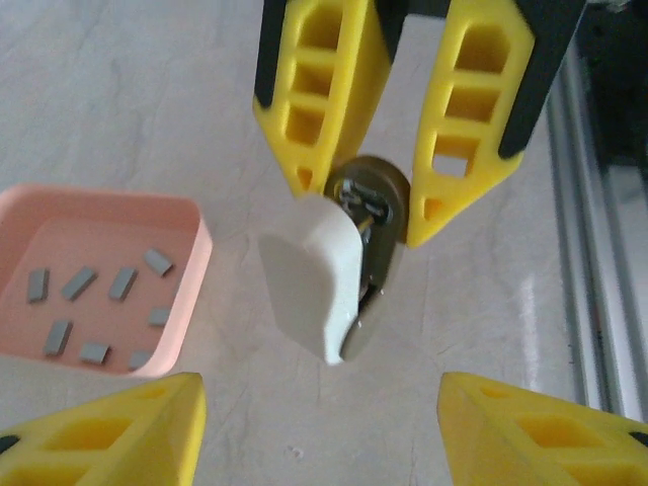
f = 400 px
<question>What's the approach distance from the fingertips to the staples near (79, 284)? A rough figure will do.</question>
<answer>The remaining forward travel before the fingers are even with the staples near (79, 284) is 0.20 meters.</answer>
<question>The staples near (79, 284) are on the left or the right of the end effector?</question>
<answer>To reach the staples near (79, 284), the hand has to go left.</answer>
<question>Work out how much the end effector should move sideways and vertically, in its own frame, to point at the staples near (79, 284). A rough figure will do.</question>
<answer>To center the staples near (79, 284) on the tool axis, the gripper moves 0.19 meters to the left and 0.09 meters down.</answer>
